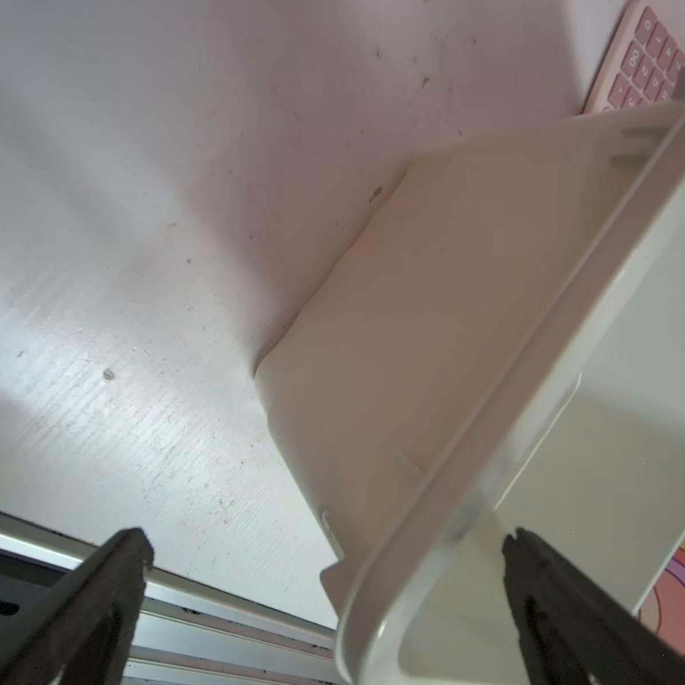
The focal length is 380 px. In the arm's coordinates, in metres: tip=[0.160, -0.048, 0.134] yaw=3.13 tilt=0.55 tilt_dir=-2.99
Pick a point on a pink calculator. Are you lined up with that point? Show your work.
Pink calculator: pixel (645, 58)
Going straight down, the gripper lands at: (194, 359)
Offset right in the picture ≈ 0.355 m
Offset up in the picture ≈ 0.155 m
Picture right, in the arm's axes = (cos(yaw), sin(yaw)) = (cos(3.13), sin(3.13)) = (-1.000, 0.012)
Picture up, in the arm's axes = (-sin(yaw), cos(yaw)) = (-0.012, -1.000)
Move = offset right · picture right + offset up · picture up = 0.355 · (-1.000, 0.012) + 0.155 · (-0.012, -1.000) = (-0.357, -0.151) m
Target = tip + move = (0.160, -0.048) + (-0.357, -0.151) = (-0.197, -0.199) m
Length of the move = √((-0.357)² + (-0.151)²) = 0.388 m
Lined up (within 0.02 m)? 0.388 ≥ 0.02, so no
